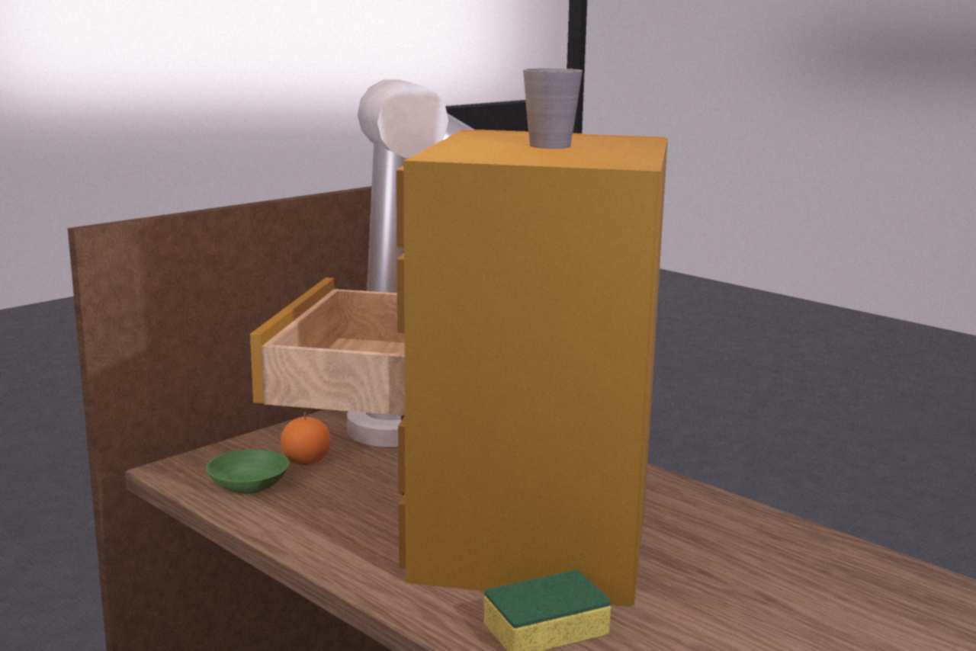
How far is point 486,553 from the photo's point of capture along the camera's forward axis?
124.3 centimetres

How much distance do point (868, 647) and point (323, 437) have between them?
30.30 inches

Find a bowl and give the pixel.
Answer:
(248, 469)

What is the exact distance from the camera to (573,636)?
3.788 ft

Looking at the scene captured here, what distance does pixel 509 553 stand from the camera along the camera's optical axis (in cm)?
123.8

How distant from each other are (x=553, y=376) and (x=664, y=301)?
4.783 m

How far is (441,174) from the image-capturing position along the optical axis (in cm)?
113.3

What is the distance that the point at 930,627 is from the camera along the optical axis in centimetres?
120.0

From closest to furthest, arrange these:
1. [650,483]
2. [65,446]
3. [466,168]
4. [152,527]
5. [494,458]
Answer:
[466,168]
[494,458]
[650,483]
[152,527]
[65,446]

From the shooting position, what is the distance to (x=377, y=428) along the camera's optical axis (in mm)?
1640

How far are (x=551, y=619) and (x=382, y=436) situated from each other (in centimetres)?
56.8

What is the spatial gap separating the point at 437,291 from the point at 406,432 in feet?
0.544

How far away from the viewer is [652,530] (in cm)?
140.8

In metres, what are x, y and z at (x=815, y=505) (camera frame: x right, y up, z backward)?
(1.036, -0.571, -3.517)

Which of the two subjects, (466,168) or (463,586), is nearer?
(466,168)

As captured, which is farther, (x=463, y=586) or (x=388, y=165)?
(x=388, y=165)

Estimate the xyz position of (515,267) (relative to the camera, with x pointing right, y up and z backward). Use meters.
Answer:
(0.029, 0.059, -1.146)

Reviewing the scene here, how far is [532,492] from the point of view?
1.213 meters
